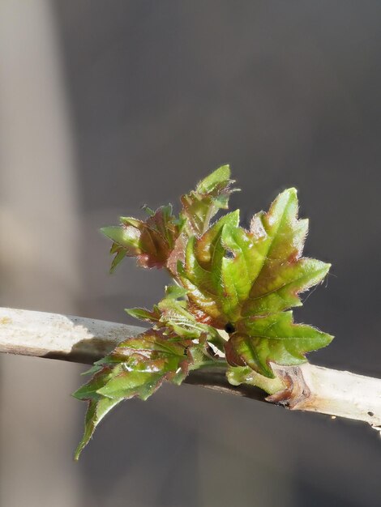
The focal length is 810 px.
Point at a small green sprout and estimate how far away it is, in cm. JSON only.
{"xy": [210, 296], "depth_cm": 9.8}
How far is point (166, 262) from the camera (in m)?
0.10
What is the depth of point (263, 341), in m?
0.09
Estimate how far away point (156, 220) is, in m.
0.10
